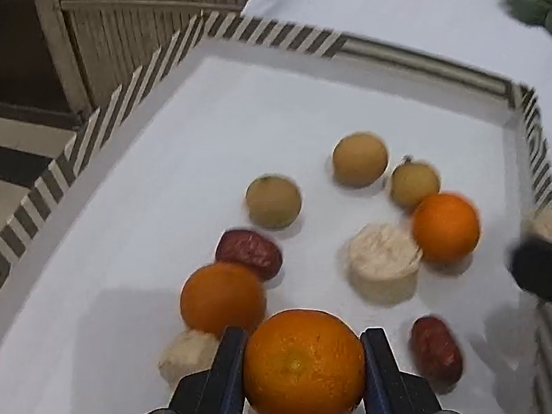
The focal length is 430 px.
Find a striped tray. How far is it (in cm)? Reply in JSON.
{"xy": [28, 216], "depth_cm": 16.0}
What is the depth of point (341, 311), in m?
0.18
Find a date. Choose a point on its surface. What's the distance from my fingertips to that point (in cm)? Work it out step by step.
Where the fingertips would meet: pixel (301, 351), depth ≈ 13.1 cm
Date: pixel (435, 346), depth ≈ 15.1 cm
Ahead = object depth - fingertip depth = 15.1 - 13.1 = 2.0 cm
Right of the fingertips ≈ 5.0 cm
Down from the fingertips ≈ 0.5 cm
Distance = sqrt(ahead^2 + right^2 + down^2) = sqrt(2.0^2 + 5.0^2 + 0.5^2) = 5.4 cm
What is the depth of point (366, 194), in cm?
21.2
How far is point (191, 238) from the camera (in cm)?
19.2
